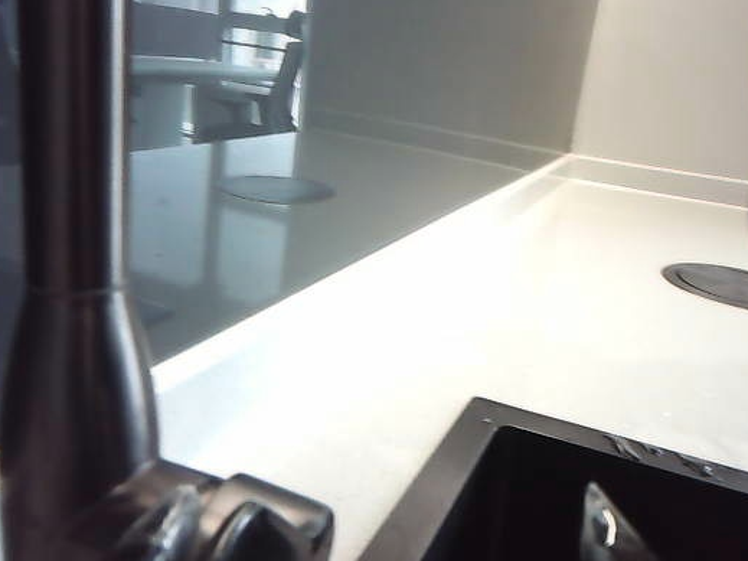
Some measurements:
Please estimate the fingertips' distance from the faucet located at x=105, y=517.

About 11.2 centimetres.

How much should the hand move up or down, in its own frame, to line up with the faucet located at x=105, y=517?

6.1 centimetres down.

